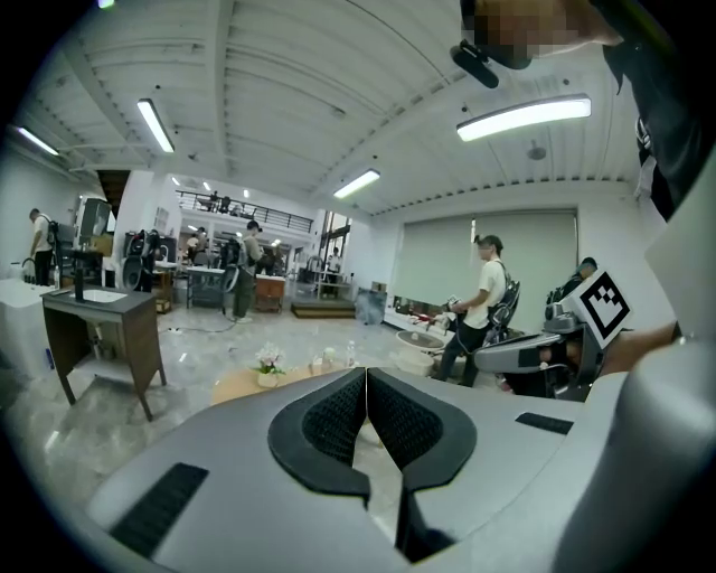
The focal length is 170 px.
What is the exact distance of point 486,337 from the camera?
1325 mm

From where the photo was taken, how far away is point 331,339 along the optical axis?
2.59 metres

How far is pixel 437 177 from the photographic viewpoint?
7.493ft

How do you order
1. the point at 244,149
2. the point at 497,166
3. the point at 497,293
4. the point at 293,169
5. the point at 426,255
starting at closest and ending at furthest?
1. the point at 497,293
2. the point at 497,166
3. the point at 244,149
4. the point at 293,169
5. the point at 426,255

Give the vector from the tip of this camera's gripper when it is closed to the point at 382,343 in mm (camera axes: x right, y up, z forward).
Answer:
(342, -927, 2658)

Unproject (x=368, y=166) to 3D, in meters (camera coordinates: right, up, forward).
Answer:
(0.114, 1.873, 2.342)

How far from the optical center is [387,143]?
1.77 meters

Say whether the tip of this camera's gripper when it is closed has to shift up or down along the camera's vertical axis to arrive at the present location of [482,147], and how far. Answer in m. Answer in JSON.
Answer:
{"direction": "up", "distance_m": 1.667}

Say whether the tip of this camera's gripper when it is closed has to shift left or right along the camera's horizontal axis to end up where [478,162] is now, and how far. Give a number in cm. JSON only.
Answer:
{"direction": "right", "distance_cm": 153.0}

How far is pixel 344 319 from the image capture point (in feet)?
12.55

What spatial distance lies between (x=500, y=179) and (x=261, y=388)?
3.49m

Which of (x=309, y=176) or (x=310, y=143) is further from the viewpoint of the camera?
(x=309, y=176)

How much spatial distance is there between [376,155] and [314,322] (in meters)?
3.06

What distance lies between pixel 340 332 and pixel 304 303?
129.0cm

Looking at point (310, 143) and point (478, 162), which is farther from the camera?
point (310, 143)

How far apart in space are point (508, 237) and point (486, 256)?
1.54 meters

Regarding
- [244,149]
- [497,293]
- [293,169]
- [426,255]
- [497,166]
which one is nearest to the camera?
[497,293]

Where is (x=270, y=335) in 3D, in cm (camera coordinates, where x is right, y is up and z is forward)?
(-134.6, -74.0, 227.5)

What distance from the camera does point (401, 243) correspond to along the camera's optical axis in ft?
12.96

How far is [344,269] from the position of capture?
5453 millimetres

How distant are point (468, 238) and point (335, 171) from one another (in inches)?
103.85

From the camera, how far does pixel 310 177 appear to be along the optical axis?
289.4 cm

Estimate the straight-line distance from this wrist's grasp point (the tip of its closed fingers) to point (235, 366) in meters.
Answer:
1.95

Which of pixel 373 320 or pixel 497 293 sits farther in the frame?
pixel 373 320

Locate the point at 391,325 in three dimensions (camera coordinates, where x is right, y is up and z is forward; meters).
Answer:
(0.683, -0.923, 3.817)

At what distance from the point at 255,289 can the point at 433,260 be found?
364.3cm

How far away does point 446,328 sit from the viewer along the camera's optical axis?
8.791ft
